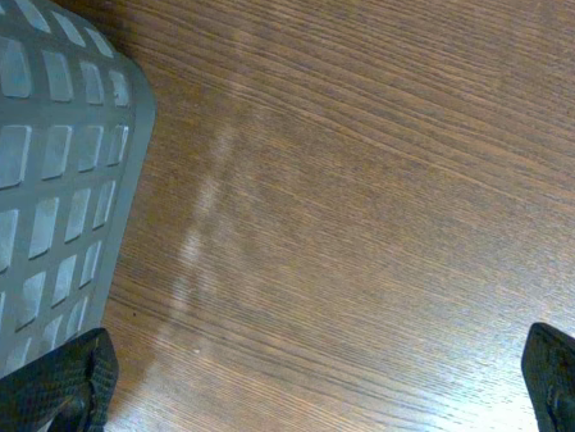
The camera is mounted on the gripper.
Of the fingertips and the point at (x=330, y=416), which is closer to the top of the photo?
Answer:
the fingertips
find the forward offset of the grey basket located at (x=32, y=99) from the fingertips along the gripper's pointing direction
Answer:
8.3 centimeters
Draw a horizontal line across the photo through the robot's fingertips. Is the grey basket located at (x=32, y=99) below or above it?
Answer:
above
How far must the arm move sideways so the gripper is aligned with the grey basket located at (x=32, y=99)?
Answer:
left by 10.6 centimeters
